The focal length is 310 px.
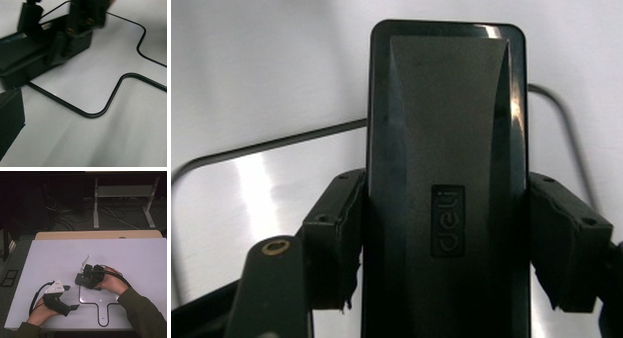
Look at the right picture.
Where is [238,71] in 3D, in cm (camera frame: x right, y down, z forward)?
(-6.3, -3.9, 12.5)

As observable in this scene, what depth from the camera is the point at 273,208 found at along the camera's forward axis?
0.385 feet

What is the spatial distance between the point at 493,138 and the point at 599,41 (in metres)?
0.101

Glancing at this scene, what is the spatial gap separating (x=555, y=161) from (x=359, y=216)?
3.54 inches

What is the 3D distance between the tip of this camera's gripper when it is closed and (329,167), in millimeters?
41

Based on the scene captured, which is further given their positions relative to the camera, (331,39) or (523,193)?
(331,39)

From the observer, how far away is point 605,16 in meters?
0.137

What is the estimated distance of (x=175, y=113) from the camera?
0.122 m

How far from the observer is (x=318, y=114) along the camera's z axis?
12.5 centimetres

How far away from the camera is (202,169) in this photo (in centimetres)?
11.8

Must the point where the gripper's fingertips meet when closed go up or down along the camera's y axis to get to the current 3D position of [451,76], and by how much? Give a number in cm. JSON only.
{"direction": "up", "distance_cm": 3.1}

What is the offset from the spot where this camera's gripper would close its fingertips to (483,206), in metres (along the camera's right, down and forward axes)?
(0.009, 0.003, -0.033)

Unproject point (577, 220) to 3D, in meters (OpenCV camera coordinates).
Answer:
(0.037, 0.011, 0.062)

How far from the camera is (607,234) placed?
5.9cm

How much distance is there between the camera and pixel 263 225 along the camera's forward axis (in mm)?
116

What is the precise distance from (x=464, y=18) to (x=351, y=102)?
0.062 metres

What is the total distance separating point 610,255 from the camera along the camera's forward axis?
0.060 meters

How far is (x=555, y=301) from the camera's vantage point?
6.5 centimetres

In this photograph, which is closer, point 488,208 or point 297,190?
point 488,208

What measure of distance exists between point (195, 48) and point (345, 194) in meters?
0.100

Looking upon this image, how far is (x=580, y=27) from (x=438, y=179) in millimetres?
114

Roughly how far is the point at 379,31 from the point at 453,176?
4.5 centimetres

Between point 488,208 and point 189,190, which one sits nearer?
point 488,208

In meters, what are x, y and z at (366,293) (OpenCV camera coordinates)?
(-0.008, 0.032, 0.079)

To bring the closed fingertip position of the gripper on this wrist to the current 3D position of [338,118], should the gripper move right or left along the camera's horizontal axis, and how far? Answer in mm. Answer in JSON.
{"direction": "left", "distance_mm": 37}
